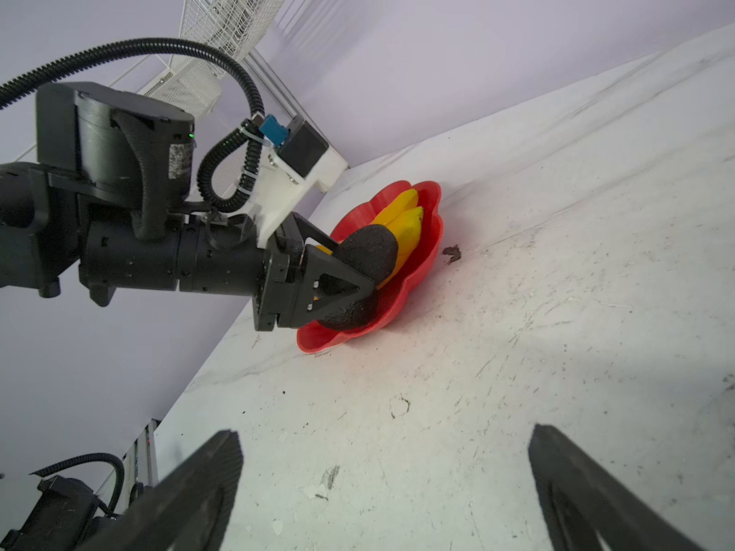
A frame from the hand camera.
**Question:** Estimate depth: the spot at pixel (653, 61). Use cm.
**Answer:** 32

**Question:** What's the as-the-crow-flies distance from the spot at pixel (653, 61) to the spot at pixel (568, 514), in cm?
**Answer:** 45

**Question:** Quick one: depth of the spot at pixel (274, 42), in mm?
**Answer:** 685

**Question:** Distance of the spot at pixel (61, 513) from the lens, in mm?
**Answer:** 362

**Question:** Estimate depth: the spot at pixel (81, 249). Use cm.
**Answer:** 21

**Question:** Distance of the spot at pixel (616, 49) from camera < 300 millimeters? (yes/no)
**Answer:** no

